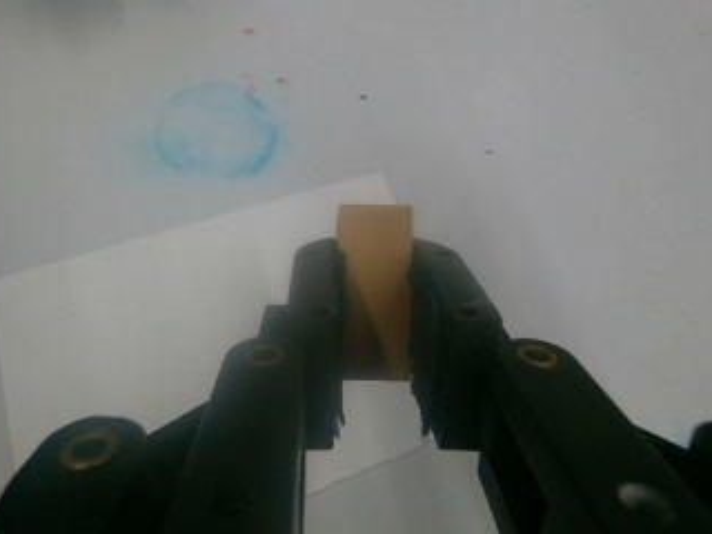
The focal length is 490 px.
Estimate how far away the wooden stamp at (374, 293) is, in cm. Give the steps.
Real size ≈ 3.5 cm
Edge pixels: (374, 205), (374, 377)
Size in pixels = 377 - 205 = 172 px
Distance = focal length · real size / size in pixels = 490 · 3.5 / 172 = 10.0 cm
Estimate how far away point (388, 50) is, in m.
0.215
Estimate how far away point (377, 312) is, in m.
0.098
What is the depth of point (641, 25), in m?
0.233
